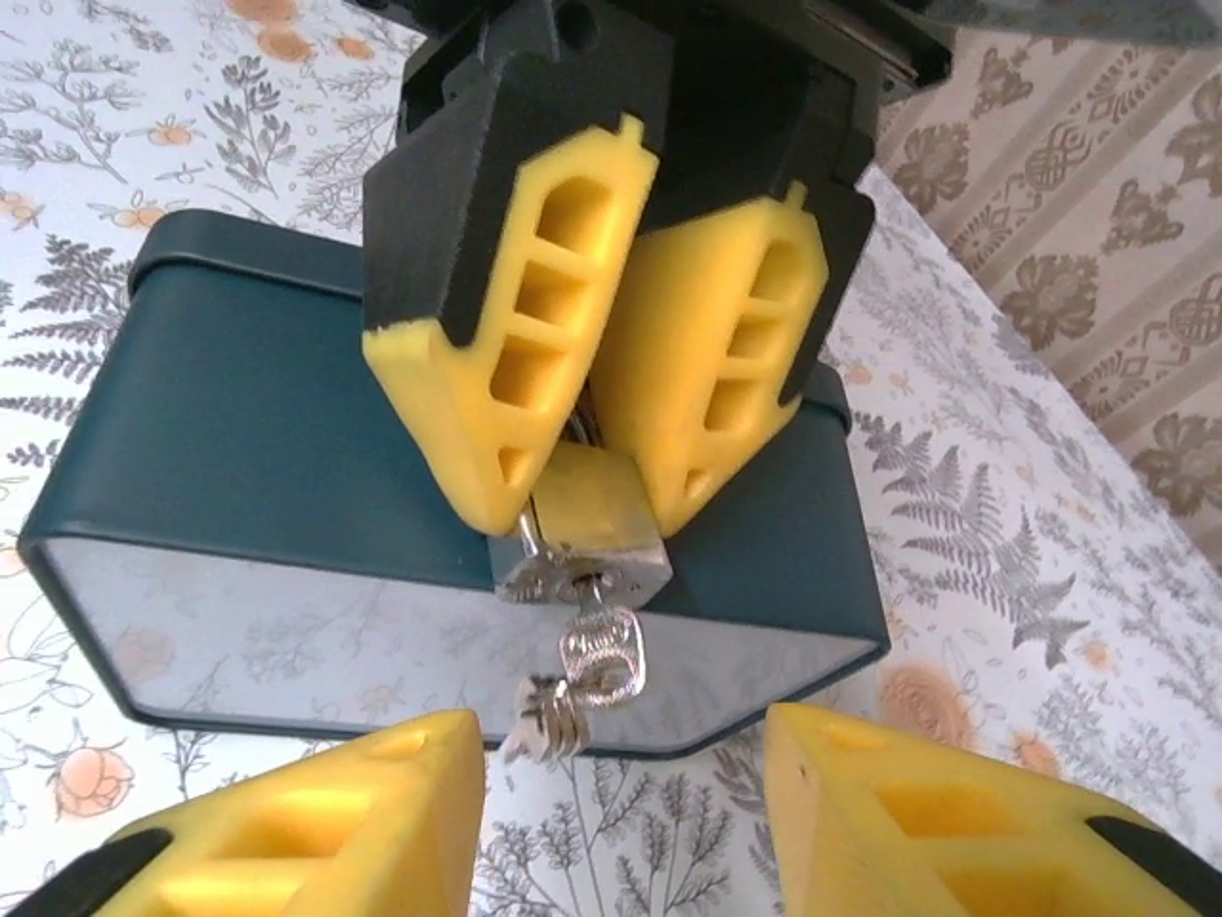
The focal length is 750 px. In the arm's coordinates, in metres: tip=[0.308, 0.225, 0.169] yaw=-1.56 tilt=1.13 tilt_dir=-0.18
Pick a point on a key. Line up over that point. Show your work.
Key: pixel (602, 656)
Going straight down, the gripper lands at: (419, 900)
Gap right in the picture ≈ 0.004 m
Gap up in the picture ≈ 0.019 m
Picture right, in the arm's axes = (cos(yaw), sin(yaw)) = (cos(-1.56), sin(-1.56)) = (0.011, -1.000)
Picture up, in the arm's axes = (-sin(yaw), cos(yaw)) = (1.000, 0.011)
Move = gap right · picture right + gap up · picture up = 0.004 · (0.011, -1.000) + 0.019 · (1.000, 0.011) = (0.019, -0.004) m
Goal = tip + move = (0.308, 0.225) + (0.019, -0.004) = (0.327, 0.221) m
Length of the move = √(0.019² + (-0.004)²) = 0.019 m
Lined up before moving (within 0.02 m)? 0.019 < 0.02, so yes
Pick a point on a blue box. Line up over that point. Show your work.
Blue box: pixel (289, 402)
Going straight down, the gripper lands at: (419, 900)
Gap right in the picture ≈ -0.054 m
Gap up in the picture ≈ 0.065 m
Picture right, in the arm's axes = (cos(yaw), sin(yaw)) = (cos(-1.56), sin(-1.56)) = (0.011, -1.000)
Picture up, in the arm's axes = (-sin(yaw), cos(yaw)) = (1.000, 0.011)
Move = gap right · picture right + gap up · picture up = -0.054 · (0.011, -1.000) + 0.065 · (1.000, 0.011) = (0.064, 0.055) m
Goal = tip + move = (0.308, 0.225) + (0.064, 0.055) = (0.372, 0.280) m
Length of the move = √(0.064² + 0.055²) = 0.084 m
Lined up before moving (within 0.02 m)? 0.084 ≥ 0.02, so no
